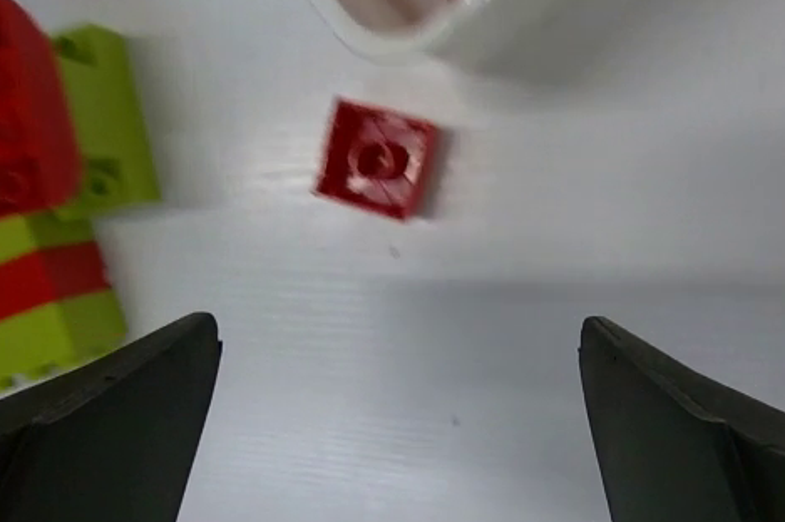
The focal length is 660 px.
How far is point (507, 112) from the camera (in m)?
0.21
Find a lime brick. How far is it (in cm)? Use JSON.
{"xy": [92, 52], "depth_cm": 22.1}
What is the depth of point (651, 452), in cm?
10.3
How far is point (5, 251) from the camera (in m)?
0.22
